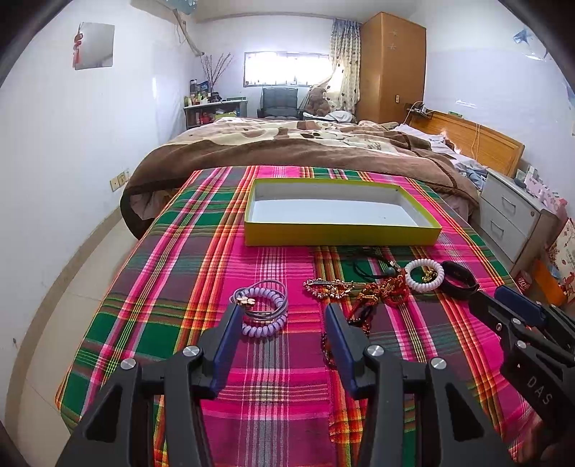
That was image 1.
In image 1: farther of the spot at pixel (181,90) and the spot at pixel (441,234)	spot at pixel (181,90)
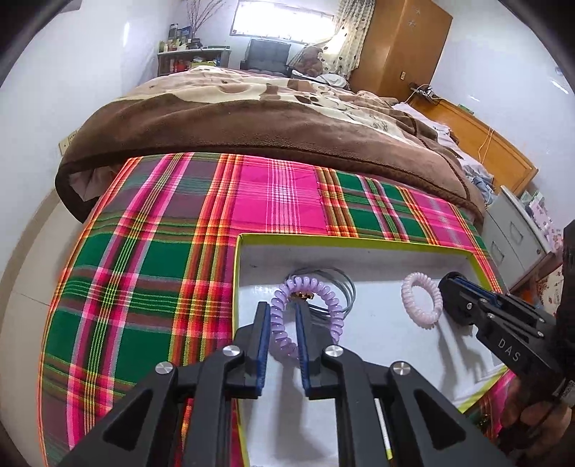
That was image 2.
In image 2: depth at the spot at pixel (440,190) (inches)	24.8
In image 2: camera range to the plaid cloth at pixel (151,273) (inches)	5.7
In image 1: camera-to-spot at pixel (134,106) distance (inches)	48.0
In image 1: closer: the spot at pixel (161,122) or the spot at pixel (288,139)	spot at pixel (288,139)
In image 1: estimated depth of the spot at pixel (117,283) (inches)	8.0
